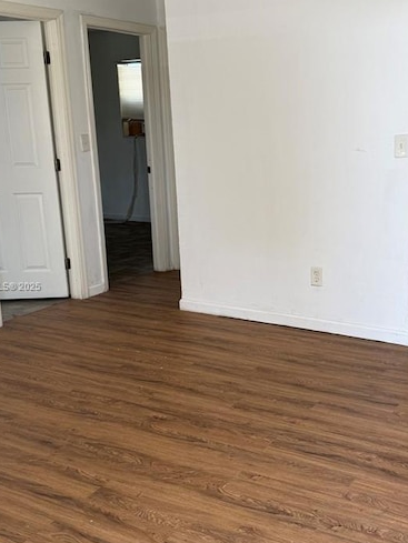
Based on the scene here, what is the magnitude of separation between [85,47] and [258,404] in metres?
3.28

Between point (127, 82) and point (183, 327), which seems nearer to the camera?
point (183, 327)

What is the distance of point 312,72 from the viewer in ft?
13.0

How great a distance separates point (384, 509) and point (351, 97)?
2.44m

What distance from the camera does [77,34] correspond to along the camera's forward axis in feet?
16.6

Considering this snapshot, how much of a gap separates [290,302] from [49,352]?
1.59 meters

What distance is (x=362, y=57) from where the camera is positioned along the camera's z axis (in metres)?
3.75

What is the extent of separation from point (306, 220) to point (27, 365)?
6.35 ft

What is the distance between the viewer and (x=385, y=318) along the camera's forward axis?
13.0ft

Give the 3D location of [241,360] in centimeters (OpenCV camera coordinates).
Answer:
(22, 52, 382)

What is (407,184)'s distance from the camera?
375cm

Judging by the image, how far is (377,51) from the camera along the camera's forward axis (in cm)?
369

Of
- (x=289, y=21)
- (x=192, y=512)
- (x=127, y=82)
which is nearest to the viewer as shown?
(x=192, y=512)

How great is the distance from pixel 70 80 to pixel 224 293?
79.0 inches

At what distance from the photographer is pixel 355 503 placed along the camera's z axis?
2.38 metres

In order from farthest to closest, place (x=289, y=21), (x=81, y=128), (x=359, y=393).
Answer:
(x=81, y=128), (x=289, y=21), (x=359, y=393)

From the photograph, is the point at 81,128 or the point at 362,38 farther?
the point at 81,128

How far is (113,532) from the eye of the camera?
2.30 meters

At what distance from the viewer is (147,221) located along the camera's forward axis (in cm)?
867

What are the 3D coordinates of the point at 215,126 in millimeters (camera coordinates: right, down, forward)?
(80, -983, 4445)

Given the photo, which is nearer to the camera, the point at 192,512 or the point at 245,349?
the point at 192,512

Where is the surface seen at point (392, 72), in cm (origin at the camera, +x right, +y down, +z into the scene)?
(107, -113, 366)

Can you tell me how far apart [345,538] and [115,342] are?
2365 millimetres
